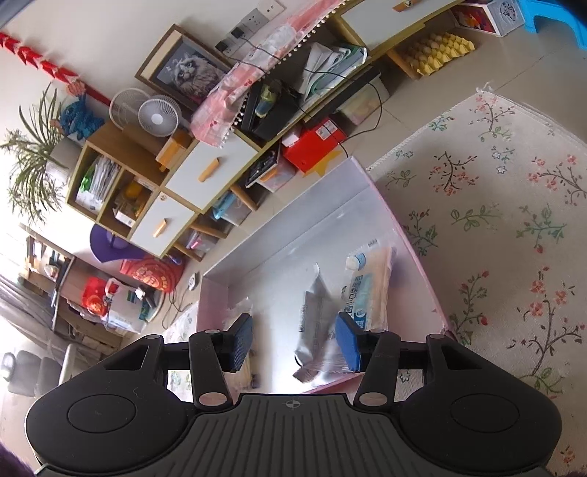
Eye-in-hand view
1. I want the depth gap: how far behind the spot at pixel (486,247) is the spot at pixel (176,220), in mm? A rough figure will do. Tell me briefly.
Close to 957 millimetres.
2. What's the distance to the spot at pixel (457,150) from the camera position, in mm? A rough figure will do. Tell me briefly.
About 216 millimetres.
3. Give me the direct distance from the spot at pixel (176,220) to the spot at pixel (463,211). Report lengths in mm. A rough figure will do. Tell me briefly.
About 1142 millimetres.
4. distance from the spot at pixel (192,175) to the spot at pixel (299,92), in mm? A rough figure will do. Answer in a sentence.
It comes to 507 millimetres.
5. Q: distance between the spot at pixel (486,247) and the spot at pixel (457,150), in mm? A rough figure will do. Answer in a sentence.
They're about 109 millimetres apart.
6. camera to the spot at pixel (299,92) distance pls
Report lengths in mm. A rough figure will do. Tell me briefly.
Approximately 824 millimetres.
